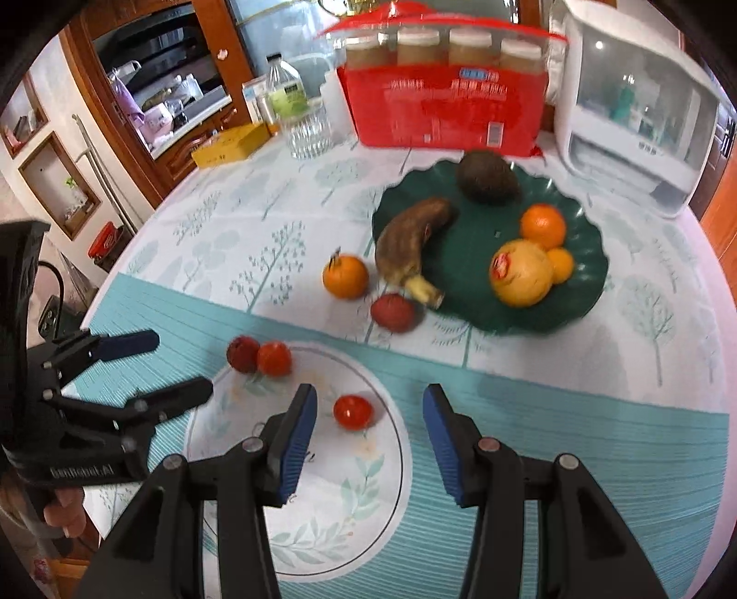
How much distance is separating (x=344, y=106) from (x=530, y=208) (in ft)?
1.258

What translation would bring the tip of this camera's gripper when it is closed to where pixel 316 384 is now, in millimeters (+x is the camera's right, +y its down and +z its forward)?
(-44, 17, 89)

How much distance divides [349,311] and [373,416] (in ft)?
0.311

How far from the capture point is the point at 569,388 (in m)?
0.177

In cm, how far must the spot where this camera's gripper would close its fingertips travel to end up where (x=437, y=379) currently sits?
9.0

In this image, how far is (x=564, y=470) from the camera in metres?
0.059

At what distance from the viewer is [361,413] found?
180 mm

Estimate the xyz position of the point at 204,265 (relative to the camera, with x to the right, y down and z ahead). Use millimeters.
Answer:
(-218, -68, 323)

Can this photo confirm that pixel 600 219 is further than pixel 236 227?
No

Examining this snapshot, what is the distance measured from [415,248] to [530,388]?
0.457 feet

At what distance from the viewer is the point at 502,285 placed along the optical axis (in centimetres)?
19.2

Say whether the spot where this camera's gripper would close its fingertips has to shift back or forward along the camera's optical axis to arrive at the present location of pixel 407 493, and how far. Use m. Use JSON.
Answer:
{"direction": "forward", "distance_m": 0.037}

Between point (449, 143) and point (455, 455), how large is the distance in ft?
1.377

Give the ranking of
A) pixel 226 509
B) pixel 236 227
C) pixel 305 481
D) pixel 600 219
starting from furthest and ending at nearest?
pixel 236 227 → pixel 600 219 → pixel 305 481 → pixel 226 509

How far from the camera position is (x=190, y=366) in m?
0.247

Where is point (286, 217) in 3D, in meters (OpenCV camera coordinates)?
(-0.107, -0.128, 0.336)

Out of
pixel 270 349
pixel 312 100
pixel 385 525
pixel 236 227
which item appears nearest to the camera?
pixel 385 525

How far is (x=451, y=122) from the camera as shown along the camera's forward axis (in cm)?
31.6

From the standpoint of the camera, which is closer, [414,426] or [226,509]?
[226,509]

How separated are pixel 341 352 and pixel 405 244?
10.0 centimetres

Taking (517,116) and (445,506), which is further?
(517,116)

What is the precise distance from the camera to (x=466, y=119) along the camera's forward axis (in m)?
0.303

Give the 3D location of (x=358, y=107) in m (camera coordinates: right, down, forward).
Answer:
(-0.017, -0.303, 0.325)

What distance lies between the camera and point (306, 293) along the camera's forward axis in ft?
0.873

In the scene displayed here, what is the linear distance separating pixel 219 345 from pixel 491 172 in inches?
13.04

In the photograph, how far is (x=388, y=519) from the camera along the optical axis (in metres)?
0.158

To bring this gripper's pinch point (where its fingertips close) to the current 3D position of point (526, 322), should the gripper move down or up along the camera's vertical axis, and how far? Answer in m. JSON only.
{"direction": "up", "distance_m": 0.032}
